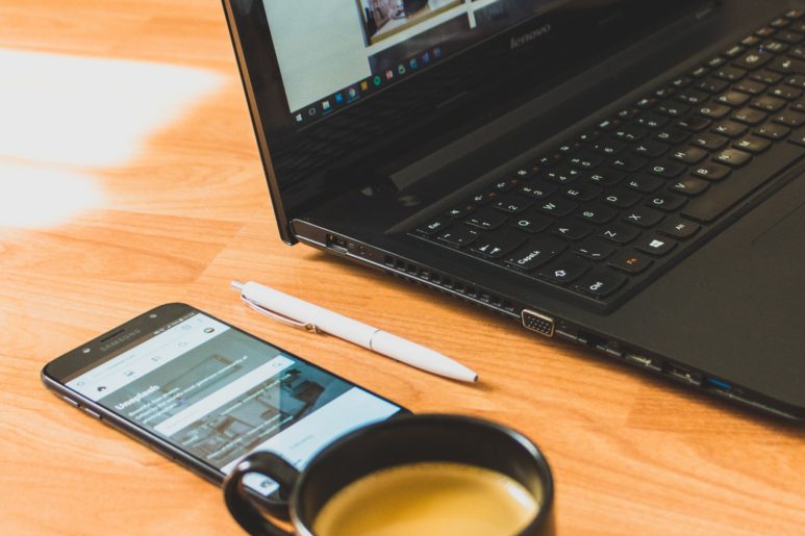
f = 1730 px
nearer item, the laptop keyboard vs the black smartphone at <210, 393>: black smartphone
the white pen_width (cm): 1.0
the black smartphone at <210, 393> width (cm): 6.8
